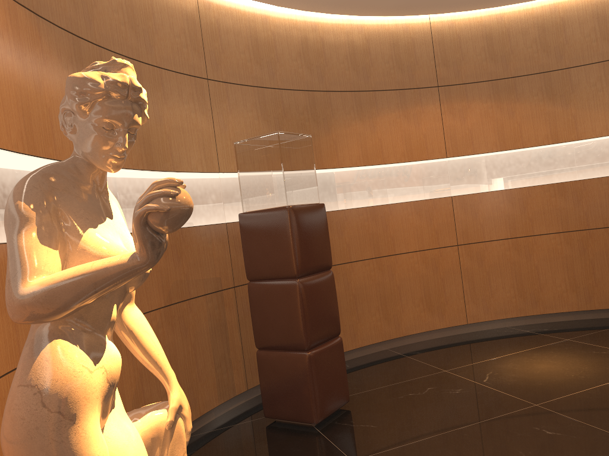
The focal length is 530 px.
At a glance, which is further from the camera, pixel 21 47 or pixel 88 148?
pixel 21 47

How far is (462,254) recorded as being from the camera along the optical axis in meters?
5.50

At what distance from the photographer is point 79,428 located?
3.60 ft

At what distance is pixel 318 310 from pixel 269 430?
88 cm

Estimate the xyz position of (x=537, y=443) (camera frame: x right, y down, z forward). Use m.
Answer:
(1.29, 1.19, 2.92)

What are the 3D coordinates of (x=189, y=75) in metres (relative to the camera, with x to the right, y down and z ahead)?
(-0.88, -1.16, 4.02)

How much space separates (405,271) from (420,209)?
0.65 meters

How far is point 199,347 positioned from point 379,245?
86.7 inches

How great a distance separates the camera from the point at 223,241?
4.14 m

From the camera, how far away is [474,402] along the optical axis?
11.9 ft

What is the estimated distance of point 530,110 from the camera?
17.9 ft

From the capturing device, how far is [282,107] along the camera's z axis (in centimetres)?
476

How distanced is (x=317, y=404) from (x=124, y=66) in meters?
2.77

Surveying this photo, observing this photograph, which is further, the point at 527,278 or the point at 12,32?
the point at 527,278

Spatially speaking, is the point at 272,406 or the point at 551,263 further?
the point at 551,263

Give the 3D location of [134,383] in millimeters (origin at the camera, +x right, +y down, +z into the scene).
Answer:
(-1014, 926, 3139)

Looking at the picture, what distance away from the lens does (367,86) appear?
527cm

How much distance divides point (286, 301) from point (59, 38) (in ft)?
6.74

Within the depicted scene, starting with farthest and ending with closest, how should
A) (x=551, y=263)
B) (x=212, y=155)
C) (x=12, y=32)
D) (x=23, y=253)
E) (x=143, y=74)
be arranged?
1. (x=551, y=263)
2. (x=212, y=155)
3. (x=143, y=74)
4. (x=12, y=32)
5. (x=23, y=253)

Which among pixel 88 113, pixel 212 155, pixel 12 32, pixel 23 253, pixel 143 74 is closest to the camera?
pixel 23 253

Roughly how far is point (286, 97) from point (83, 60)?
2.09 m

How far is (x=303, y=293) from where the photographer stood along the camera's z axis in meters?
3.49

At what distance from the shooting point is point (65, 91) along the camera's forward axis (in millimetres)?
1241
